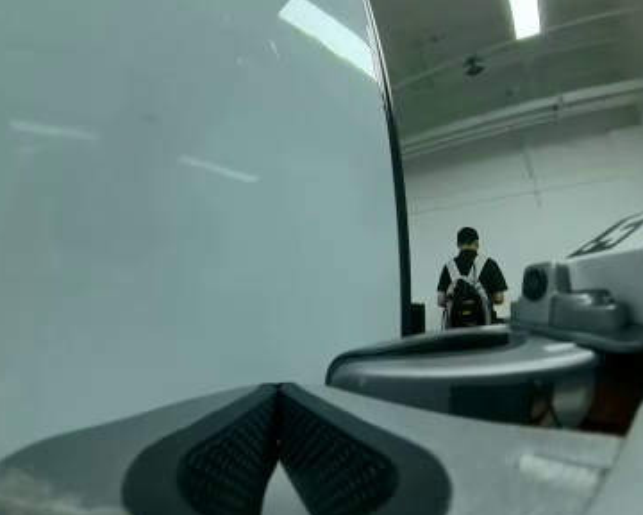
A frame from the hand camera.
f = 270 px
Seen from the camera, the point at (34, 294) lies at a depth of 73 mm.
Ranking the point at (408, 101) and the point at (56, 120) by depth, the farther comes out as the point at (408, 101).
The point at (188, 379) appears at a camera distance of 124 mm.
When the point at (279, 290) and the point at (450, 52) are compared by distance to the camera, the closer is the point at (279, 290).
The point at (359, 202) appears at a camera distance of 253 mm.
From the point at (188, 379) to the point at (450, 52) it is 3400 mm.
